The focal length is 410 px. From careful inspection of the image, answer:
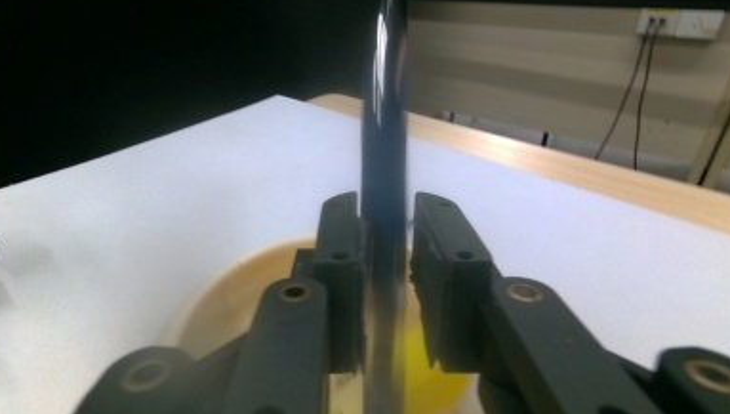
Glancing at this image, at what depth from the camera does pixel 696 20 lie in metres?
1.114

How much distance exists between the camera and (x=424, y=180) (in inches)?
14.47

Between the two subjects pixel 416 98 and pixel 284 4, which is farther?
pixel 416 98

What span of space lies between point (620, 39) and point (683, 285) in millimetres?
1260

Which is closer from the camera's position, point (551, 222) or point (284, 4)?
point (551, 222)

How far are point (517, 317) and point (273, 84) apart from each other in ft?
2.588

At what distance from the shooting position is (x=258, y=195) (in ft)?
1.177

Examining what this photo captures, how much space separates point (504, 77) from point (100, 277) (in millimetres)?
1520

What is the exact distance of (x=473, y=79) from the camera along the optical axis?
1614 millimetres

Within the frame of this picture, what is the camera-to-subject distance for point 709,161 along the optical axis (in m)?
1.210

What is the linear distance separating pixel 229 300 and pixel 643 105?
4.654 feet

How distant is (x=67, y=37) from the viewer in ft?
1.710

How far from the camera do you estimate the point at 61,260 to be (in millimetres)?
294

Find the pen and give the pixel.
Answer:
(385, 128)

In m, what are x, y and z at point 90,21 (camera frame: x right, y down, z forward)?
(-0.369, -0.249, 0.535)

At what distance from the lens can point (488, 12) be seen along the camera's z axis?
4.807ft

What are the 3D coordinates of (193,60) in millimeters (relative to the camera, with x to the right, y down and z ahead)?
(-278, -238, 655)

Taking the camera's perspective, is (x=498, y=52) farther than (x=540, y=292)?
Yes
